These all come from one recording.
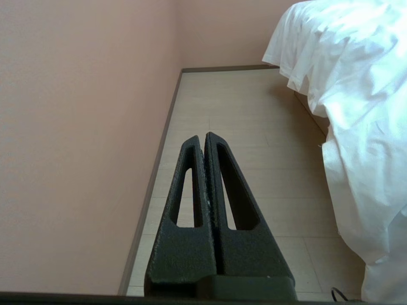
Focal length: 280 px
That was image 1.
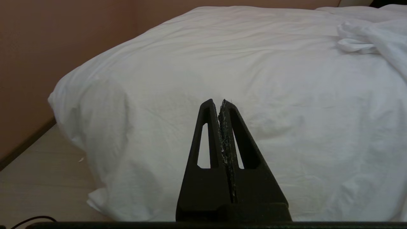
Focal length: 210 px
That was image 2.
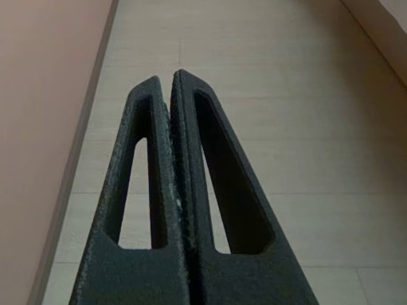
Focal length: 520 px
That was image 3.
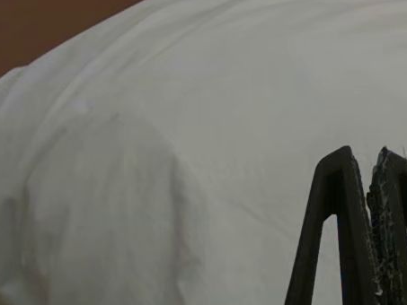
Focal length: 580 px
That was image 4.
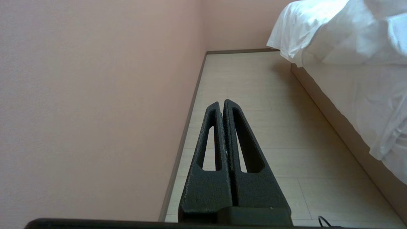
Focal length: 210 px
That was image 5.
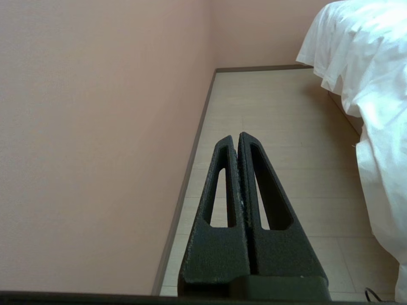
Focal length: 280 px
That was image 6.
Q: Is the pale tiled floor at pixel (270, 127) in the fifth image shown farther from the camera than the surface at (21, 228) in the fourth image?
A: yes
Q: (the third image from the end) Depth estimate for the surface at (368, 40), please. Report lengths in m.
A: ~0.502 meters
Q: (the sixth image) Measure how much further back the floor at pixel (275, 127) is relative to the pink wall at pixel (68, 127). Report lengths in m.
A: ~1.217 meters
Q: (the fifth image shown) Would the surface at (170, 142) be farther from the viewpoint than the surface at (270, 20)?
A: no
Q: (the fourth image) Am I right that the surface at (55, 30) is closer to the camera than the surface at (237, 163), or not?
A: no
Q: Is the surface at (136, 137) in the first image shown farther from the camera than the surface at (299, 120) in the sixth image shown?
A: no
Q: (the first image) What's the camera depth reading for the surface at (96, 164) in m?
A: ~0.638 meters
